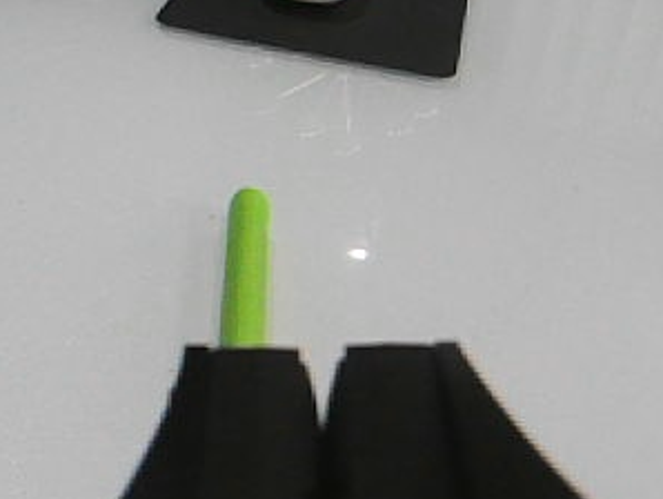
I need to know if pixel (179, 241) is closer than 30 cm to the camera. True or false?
false
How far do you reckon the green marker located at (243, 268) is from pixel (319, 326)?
around 3.4 cm
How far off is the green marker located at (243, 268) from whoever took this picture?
around 39.2 cm
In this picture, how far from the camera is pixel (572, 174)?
around 50.3 cm
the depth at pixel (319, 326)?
around 39.0 cm
